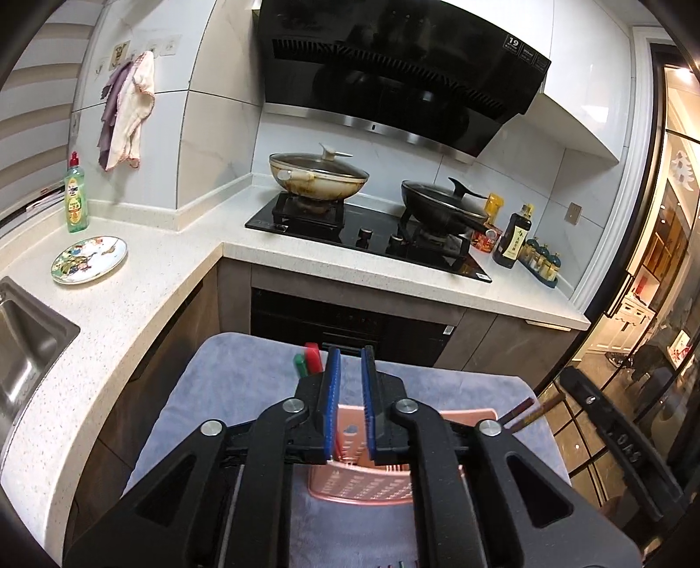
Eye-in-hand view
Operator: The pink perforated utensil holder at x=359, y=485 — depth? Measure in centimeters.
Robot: Approximately 20.8 cm
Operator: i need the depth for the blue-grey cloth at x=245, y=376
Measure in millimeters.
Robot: Approximately 383 mm
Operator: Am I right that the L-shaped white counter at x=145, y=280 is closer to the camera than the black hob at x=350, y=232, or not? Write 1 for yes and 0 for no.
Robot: 1
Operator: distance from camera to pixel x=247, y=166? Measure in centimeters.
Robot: Approximately 98.1 cm
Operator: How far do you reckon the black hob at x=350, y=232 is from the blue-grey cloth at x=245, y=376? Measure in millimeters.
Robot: Approximately 552 mm
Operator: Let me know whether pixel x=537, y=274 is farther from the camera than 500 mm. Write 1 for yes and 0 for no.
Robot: 1
